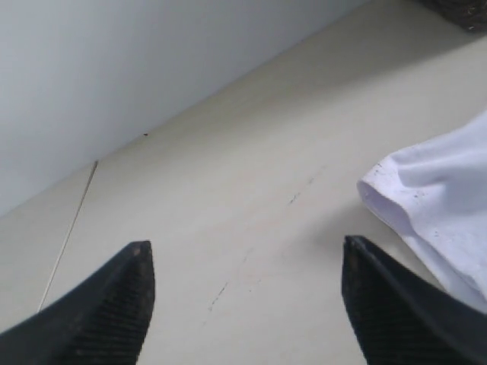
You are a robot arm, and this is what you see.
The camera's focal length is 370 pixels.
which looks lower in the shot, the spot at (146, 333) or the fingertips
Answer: The spot at (146, 333) is lower in the shot.
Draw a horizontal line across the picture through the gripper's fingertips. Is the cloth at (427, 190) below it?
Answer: No.
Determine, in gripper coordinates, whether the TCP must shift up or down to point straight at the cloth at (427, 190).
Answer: In the tool frame, pointing straight at the cloth at (427, 190) requires the gripper to move down.
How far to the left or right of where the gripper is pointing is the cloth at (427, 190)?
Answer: 14.6 cm to the right or so.
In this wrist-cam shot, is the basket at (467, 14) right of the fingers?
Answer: Yes
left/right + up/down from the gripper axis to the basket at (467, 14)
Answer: Shift 24.5 cm to the right and 8.2 cm up.
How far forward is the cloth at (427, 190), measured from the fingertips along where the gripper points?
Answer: 17.5 cm ahead.
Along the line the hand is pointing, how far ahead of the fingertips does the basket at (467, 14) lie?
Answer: 34.5 cm more.
